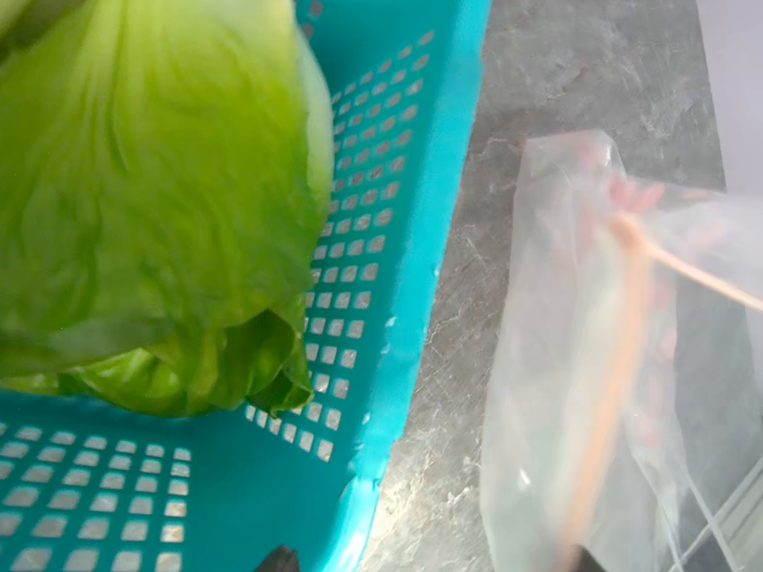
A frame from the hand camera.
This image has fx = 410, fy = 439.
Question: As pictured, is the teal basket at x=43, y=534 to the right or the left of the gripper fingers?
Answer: Left

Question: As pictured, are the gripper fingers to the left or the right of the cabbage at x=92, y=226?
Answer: Right

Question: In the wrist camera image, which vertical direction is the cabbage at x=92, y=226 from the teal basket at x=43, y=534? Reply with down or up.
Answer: Up

